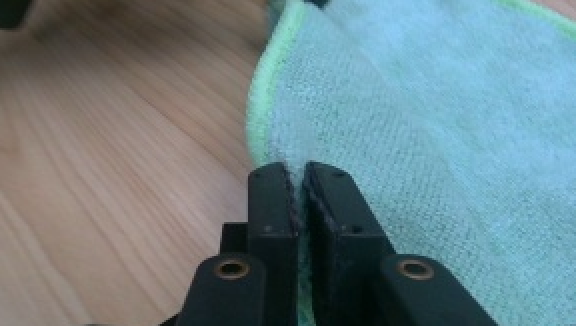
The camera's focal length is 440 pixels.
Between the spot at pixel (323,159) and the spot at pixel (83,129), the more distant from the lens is the spot at pixel (83,129).
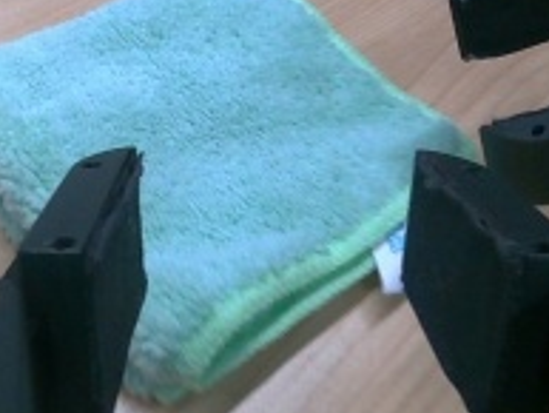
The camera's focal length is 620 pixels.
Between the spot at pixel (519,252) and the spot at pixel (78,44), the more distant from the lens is the spot at pixel (78,44).
